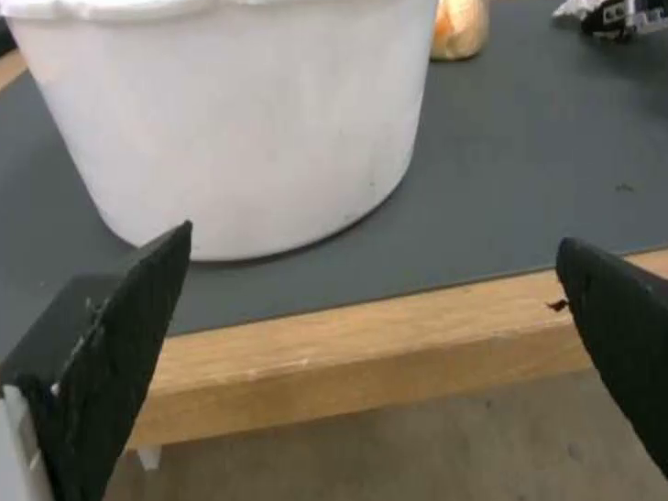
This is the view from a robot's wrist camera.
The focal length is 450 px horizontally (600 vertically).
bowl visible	Yes.
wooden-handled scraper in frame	No.
